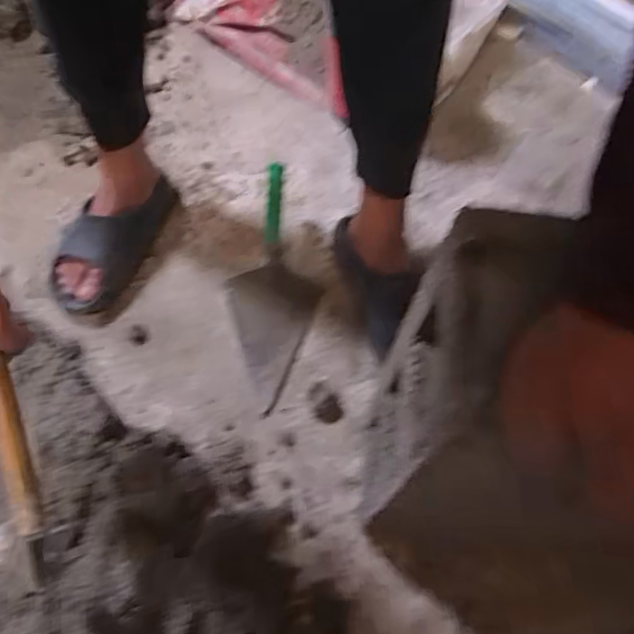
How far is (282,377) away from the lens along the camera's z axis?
0.718 meters

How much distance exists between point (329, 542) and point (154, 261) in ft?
1.473

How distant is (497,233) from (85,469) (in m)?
0.494

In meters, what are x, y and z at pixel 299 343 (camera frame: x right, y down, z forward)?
(-0.025, 0.035, 0.740)

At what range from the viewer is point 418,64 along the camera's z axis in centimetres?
58.1

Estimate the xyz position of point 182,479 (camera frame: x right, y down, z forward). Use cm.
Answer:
(-15.5, 18.5, 62.9)

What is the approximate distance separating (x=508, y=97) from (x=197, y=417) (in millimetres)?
782

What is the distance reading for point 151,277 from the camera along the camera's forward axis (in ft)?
2.569

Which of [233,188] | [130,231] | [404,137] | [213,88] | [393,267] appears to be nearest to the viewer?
[404,137]

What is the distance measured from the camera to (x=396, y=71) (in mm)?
586

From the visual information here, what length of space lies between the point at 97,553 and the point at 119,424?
5.92 inches

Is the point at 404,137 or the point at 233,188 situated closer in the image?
the point at 404,137

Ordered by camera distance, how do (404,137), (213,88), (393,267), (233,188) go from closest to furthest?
1. (404,137)
2. (393,267)
3. (233,188)
4. (213,88)

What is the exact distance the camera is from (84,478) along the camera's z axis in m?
0.592

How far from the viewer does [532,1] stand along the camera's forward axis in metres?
1.140

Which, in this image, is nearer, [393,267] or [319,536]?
[319,536]

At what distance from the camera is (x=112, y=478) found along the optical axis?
60.5cm

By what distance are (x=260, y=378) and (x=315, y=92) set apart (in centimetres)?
55.8

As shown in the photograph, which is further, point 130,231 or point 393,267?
point 130,231

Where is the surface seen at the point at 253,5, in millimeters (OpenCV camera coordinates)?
(-129, -626, 1067)

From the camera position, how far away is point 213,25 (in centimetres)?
106.1

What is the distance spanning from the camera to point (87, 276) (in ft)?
2.419

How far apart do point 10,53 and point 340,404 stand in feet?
2.998
